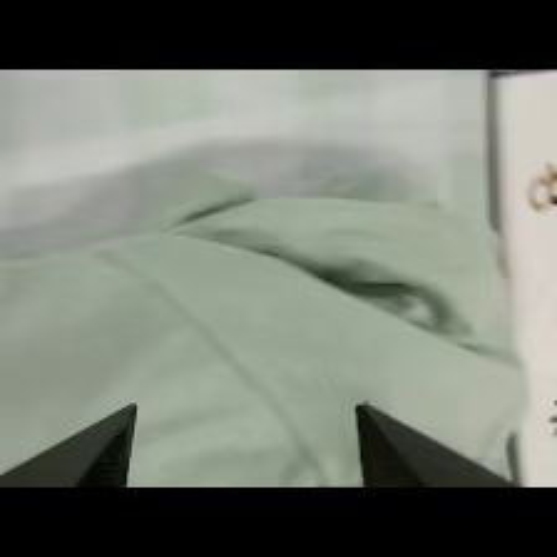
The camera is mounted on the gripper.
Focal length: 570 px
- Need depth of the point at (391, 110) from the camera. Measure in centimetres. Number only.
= 30.4
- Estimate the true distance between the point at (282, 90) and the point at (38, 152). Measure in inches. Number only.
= 4.8
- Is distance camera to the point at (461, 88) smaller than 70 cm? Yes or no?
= Yes
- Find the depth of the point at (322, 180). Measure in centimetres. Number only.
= 29.5
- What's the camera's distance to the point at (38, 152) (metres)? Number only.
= 0.251
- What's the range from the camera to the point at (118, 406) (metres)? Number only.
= 0.270
